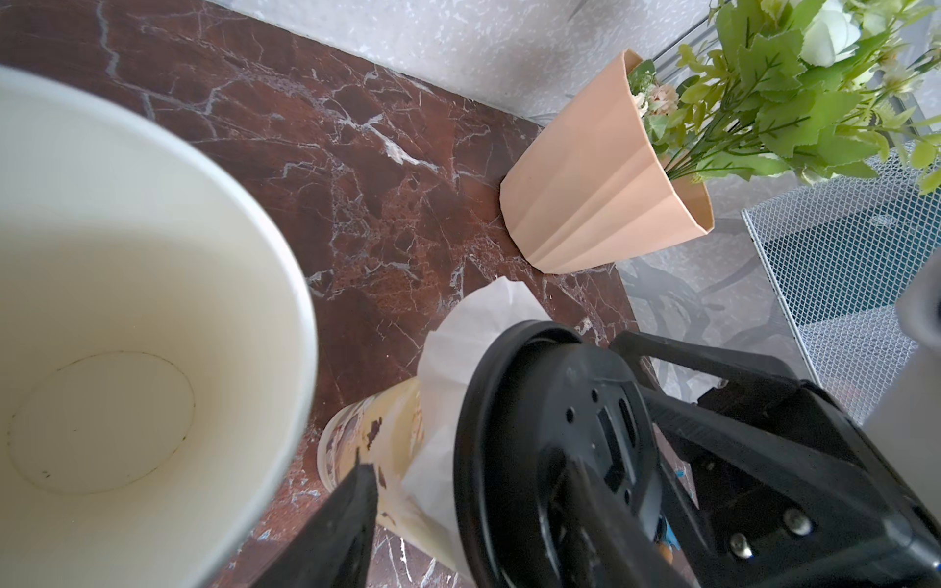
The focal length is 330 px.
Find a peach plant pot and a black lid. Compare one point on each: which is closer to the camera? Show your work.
Peach plant pot: at (593, 207), depth ≈ 33.0 cm
Black lid: at (554, 407), depth ≈ 9.2 cm
Comparison: 9.2 < 33.0
Closer: black lid
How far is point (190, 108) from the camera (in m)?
0.227
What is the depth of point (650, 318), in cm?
64.9
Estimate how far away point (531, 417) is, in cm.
8.8
